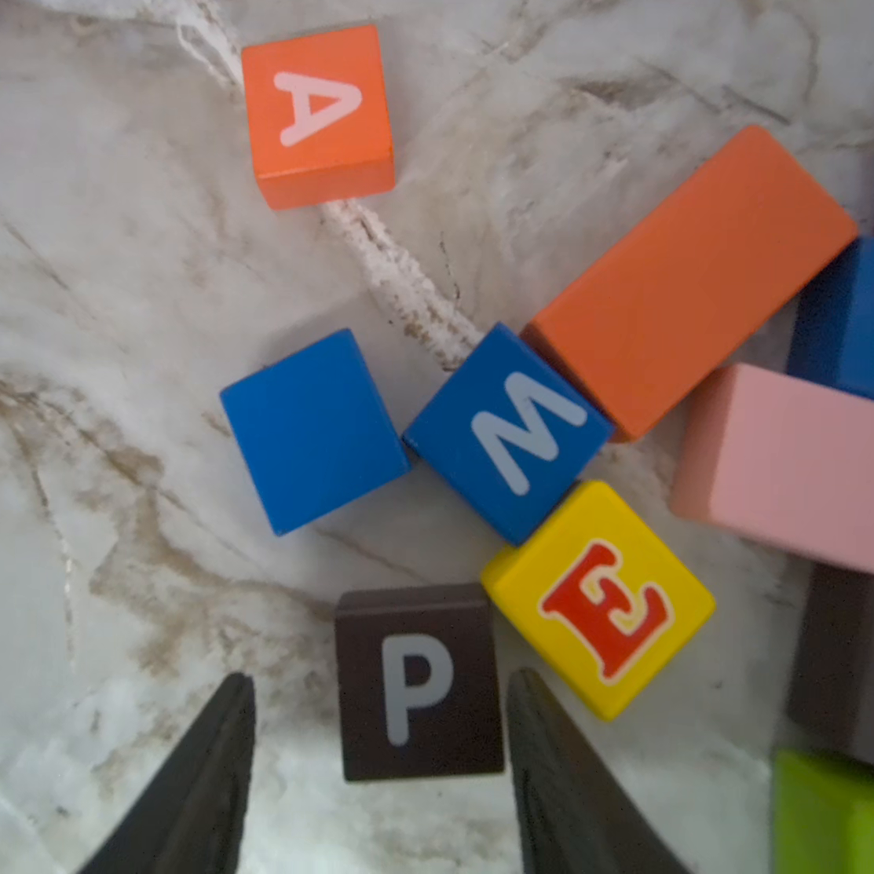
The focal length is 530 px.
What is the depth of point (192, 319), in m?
0.122
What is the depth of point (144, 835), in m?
0.062
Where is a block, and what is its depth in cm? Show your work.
Position in the image: (316, 114)
Opposite edges: (248, 127), (387, 108)
Apparent size = √((387 - 248)² + (127 - 108)²) = 140 px
Real size ≈ 2.9 cm
Distance from the camera = focal length · real size / apparent size = 530 · 2.9 / 140 = 11.0 cm
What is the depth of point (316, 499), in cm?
10.2
